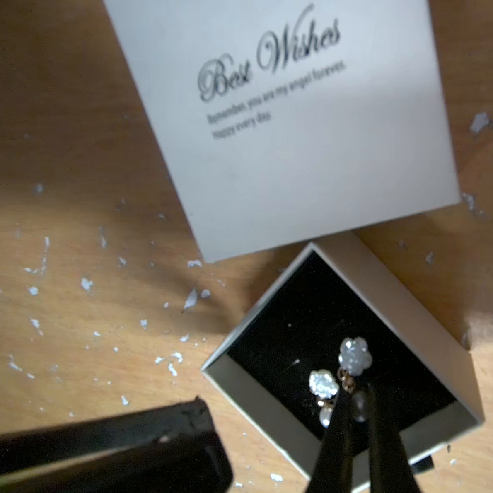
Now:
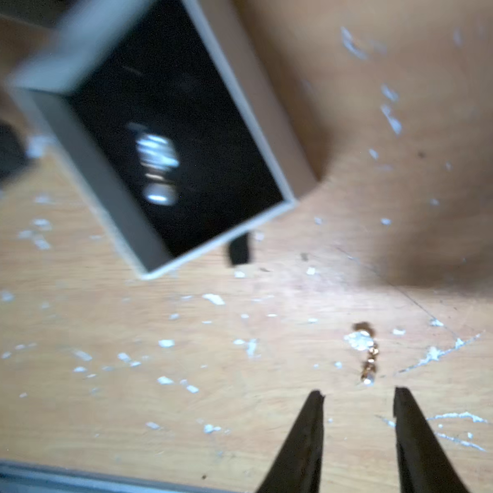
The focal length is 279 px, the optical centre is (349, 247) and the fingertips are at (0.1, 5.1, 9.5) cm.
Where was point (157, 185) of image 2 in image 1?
[328, 410]
